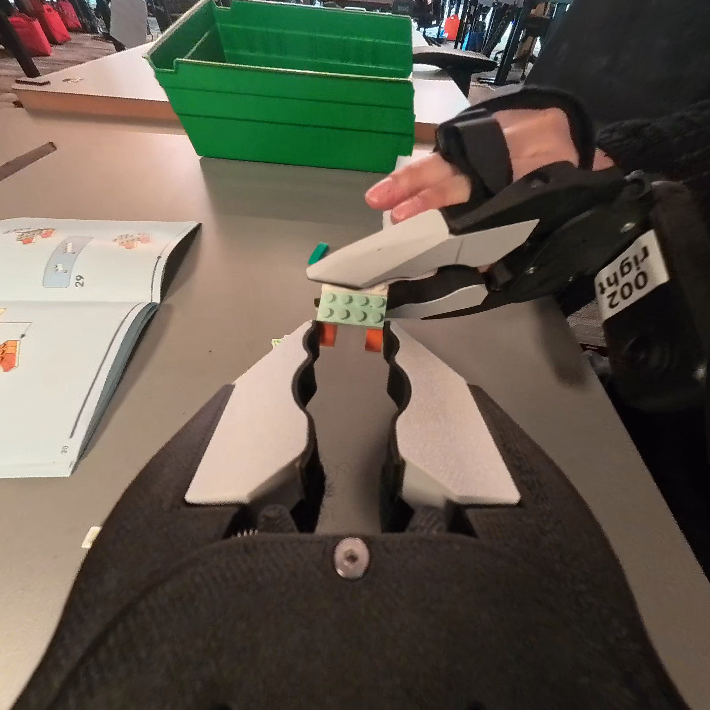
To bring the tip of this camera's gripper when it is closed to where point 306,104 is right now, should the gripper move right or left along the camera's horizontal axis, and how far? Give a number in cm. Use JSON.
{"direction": "left", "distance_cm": 5.4}

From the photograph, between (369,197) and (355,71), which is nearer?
(369,197)

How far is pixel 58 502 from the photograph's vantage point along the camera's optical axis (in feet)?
0.480

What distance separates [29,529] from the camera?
13.9 cm

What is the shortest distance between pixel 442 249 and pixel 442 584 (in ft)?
0.388

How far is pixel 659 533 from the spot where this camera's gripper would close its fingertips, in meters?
0.188

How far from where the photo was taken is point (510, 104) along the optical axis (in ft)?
0.496

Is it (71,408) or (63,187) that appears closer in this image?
(71,408)

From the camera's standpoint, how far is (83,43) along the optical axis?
3.954 meters

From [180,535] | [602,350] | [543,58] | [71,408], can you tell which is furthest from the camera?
[543,58]

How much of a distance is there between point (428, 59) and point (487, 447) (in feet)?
3.204

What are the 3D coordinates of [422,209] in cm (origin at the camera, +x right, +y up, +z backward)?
(3.1, 6.8, -13.8)

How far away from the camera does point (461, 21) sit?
3632 mm

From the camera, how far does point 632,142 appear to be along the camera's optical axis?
185 millimetres

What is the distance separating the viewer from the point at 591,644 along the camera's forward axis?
0.041 m

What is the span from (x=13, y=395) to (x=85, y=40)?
681.6cm

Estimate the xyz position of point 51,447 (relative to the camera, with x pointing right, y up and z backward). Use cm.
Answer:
(-16.1, -4.9, -15.8)

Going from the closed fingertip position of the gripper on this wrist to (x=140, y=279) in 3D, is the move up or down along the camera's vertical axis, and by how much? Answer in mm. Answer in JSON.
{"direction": "up", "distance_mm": 44}

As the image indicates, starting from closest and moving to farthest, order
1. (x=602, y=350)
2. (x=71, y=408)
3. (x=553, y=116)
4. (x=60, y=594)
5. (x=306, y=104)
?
(x=60, y=594)
(x=553, y=116)
(x=71, y=408)
(x=306, y=104)
(x=602, y=350)

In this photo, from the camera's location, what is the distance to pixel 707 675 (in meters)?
0.121

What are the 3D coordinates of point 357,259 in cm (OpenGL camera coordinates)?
(0.1, 4.2, -13.2)

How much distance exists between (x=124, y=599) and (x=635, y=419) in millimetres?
302

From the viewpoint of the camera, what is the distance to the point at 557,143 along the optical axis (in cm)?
14.5

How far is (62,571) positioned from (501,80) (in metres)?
5.435

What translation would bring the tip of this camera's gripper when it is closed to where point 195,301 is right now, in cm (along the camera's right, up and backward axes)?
(-12.6, 2.8, -8.4)

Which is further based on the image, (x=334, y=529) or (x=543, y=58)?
(x=543, y=58)

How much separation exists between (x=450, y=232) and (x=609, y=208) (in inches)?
2.77
